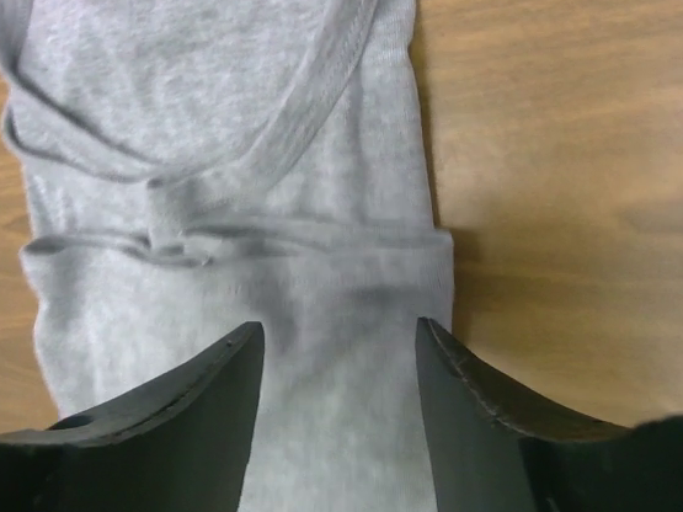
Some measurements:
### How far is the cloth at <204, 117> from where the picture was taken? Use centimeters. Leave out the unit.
19.5

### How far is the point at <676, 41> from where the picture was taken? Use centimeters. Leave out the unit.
12.7

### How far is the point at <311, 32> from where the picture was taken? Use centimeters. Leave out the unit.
16.8

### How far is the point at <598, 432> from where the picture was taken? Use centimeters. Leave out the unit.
6.4

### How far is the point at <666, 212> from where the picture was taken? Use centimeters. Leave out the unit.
13.6

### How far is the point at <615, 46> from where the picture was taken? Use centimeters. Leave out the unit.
13.4

